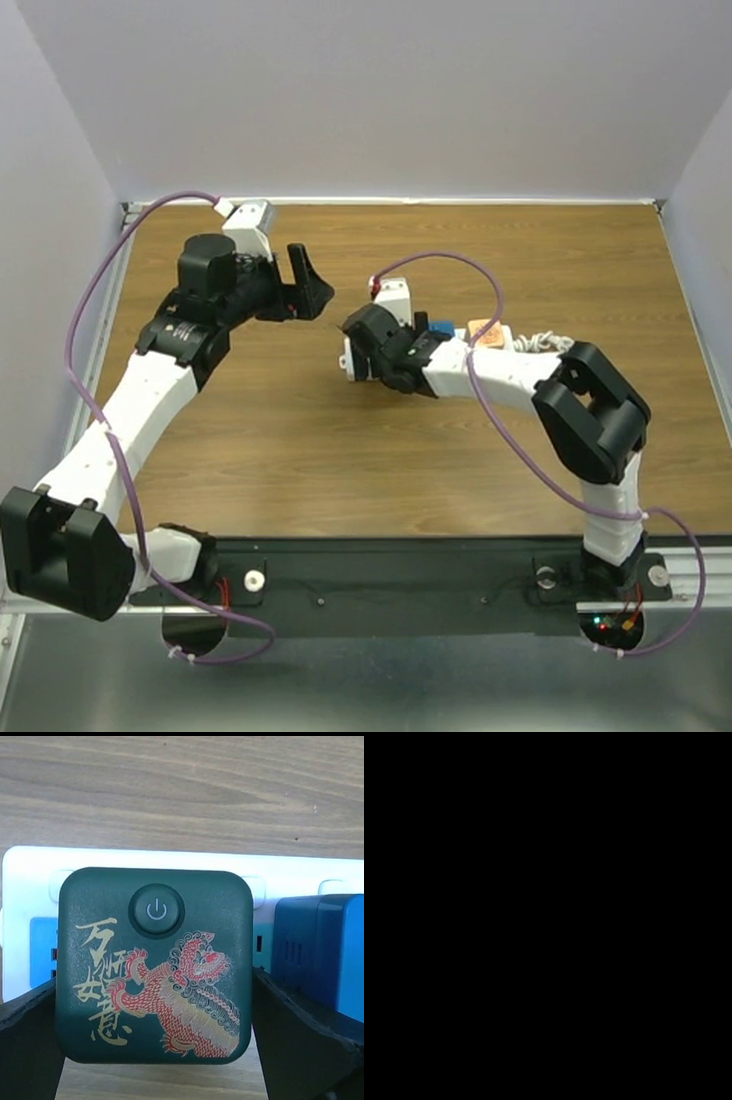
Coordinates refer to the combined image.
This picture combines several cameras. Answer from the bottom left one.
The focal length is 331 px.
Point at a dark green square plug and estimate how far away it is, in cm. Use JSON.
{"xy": [154, 966], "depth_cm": 9.3}
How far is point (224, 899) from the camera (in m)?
0.10
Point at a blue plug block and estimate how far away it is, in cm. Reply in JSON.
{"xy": [361, 958], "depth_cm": 9.7}
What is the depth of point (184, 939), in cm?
9.4
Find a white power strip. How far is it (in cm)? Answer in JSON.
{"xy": [157, 857], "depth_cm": 16.9}
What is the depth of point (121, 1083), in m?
0.19
